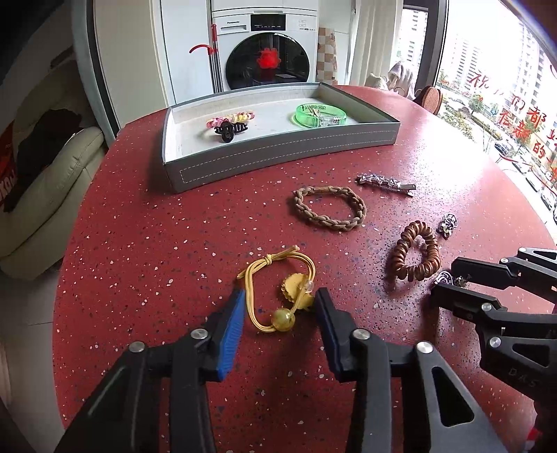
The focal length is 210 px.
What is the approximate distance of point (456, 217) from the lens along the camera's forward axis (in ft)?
0.571

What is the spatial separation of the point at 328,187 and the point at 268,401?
0.167 m

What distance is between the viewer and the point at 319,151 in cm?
21.8

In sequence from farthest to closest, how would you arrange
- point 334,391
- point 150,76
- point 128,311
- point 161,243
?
point 150,76, point 161,243, point 128,311, point 334,391

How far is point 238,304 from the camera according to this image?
102 millimetres

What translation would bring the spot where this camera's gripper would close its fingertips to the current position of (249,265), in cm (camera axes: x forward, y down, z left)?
(0.9, -1.7, 2.0)

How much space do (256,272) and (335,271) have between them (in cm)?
5.3

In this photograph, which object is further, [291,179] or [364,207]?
[291,179]

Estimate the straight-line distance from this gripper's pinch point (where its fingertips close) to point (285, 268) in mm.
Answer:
19

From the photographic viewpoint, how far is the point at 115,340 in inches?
4.20

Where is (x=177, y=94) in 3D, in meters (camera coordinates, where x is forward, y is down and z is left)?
(0.918, -0.824, 0.592)

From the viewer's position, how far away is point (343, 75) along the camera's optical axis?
1.168 meters

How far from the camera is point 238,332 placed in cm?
9.6

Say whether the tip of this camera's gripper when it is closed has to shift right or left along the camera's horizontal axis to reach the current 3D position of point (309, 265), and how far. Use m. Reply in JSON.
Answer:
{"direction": "right", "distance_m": 0.019}

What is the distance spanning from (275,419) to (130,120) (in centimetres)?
111.3

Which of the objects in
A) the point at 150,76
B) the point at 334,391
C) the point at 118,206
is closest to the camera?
the point at 334,391

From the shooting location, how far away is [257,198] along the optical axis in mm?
182

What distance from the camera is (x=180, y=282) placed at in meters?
0.136

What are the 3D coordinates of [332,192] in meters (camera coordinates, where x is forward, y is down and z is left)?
(0.181, -0.040, -0.045)

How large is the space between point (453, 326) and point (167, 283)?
0.691ft

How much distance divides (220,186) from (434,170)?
268mm

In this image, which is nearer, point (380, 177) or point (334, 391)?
point (334, 391)

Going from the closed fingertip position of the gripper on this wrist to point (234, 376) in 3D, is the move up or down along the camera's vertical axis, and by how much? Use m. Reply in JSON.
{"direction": "down", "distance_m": 0.043}

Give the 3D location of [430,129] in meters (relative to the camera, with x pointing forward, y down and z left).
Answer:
(0.320, -0.224, -0.308)

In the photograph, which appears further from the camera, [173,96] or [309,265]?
[173,96]

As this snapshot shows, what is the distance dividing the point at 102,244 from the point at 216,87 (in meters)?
1.001

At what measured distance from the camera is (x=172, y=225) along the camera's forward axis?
0.166 metres
